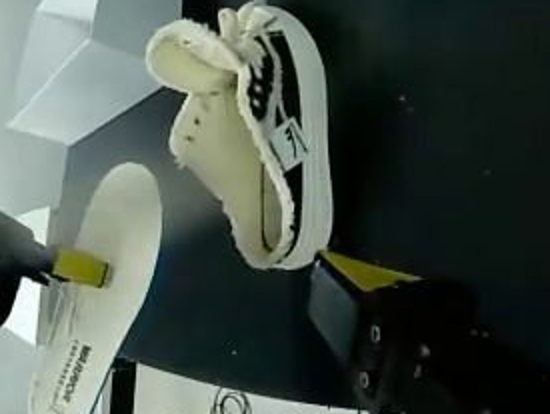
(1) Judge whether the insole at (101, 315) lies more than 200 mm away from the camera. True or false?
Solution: True
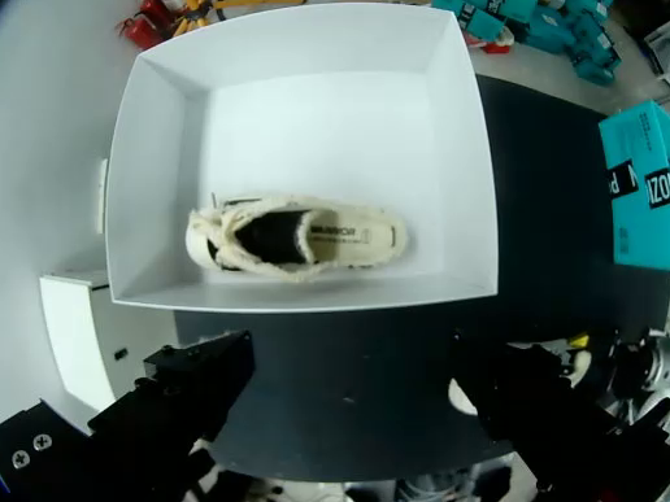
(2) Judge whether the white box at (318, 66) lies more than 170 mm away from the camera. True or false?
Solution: True
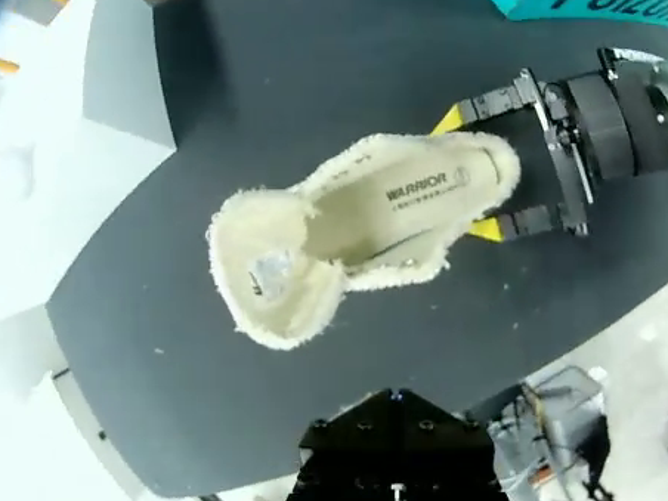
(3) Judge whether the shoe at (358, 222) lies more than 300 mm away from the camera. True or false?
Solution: False
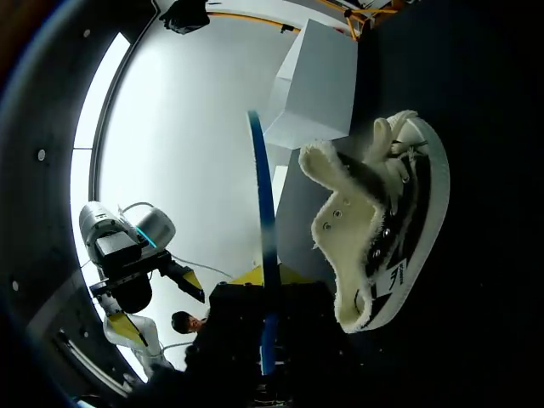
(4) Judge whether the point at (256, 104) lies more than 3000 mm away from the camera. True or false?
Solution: False
